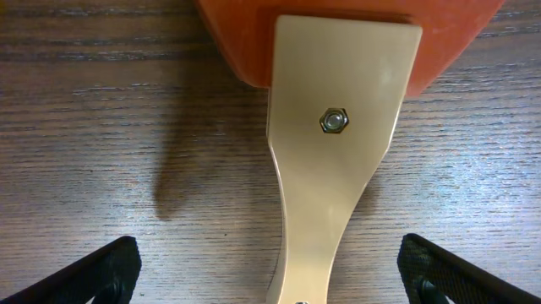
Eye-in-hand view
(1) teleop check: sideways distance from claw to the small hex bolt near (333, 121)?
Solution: 0.017m right
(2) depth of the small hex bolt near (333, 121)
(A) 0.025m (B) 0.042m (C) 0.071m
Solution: C
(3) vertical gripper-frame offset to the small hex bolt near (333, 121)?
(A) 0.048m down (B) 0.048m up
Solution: B
